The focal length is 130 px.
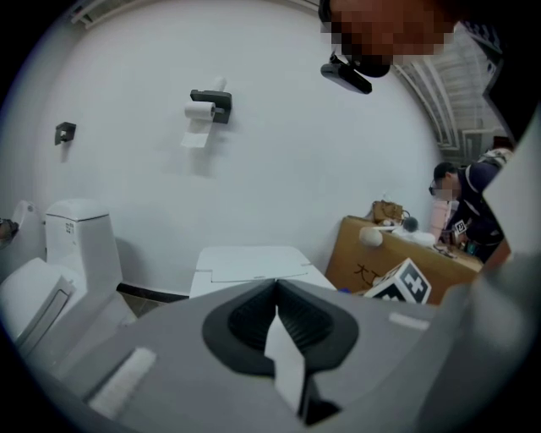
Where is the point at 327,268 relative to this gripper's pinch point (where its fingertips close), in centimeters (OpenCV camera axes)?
(37.9, 32.7, 72.8)

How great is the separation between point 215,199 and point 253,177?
0.202 m

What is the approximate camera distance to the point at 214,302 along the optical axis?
0.212ft

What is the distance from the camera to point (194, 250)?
571mm

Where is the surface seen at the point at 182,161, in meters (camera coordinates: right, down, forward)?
(-0.407, -0.244, 0.469)

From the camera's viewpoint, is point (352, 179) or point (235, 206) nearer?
point (235, 206)

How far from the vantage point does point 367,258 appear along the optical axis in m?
0.541

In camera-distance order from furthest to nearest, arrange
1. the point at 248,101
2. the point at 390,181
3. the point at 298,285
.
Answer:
1. the point at 390,181
2. the point at 248,101
3. the point at 298,285

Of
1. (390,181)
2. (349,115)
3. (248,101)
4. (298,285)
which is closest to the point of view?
(298,285)

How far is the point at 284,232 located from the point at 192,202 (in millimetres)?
482

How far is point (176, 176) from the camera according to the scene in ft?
1.564

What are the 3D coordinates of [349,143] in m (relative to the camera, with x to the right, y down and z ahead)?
(0.476, -0.456, 0.667)

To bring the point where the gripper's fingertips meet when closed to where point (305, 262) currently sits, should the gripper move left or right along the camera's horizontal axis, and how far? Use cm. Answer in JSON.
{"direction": "right", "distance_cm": 11.6}

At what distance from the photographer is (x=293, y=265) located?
0.442m

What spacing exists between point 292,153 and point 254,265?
0.534 meters

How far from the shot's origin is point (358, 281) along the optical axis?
563mm

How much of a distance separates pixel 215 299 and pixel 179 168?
61.8cm

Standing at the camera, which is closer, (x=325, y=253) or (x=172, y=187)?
(x=172, y=187)

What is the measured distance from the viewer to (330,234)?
2.543 feet

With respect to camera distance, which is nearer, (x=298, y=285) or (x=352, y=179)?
(x=298, y=285)

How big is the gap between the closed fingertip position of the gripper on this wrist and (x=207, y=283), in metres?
0.280

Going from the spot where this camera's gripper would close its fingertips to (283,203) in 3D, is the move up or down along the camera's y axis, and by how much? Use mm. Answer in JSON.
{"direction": "up", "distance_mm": 117}

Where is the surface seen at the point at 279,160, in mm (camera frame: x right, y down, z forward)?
(27, -269, 585)

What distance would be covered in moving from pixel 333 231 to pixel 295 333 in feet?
2.594

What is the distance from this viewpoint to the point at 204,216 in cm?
55.2

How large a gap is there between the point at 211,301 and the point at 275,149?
2.060 feet

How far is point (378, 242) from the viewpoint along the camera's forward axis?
45.7cm
